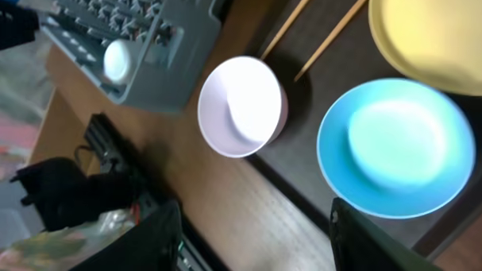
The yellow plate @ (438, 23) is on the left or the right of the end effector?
right

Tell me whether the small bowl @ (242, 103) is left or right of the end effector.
left

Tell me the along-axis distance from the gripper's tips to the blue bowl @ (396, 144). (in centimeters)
15.4 cm

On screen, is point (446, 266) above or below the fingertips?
below

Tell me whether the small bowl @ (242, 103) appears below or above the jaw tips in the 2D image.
above

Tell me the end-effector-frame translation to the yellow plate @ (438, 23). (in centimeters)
right: 17.8 cm, up: 6.0 cm and forward: 19.1 cm

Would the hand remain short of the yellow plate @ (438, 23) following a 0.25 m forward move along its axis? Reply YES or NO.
NO

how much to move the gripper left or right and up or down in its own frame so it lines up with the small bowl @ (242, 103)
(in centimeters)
left: 1.2 cm and down: 4.7 cm

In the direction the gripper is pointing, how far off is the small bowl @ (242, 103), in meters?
0.263 m

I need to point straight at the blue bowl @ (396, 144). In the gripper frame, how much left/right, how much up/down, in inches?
right: 5.7 in and down: 2.0 in

